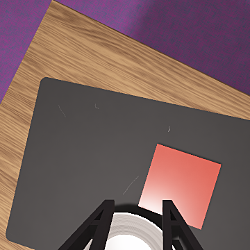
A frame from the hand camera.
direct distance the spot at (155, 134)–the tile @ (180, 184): 0.08 m
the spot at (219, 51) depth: 1.03 m
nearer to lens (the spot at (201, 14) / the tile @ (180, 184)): The tile @ (180, 184)
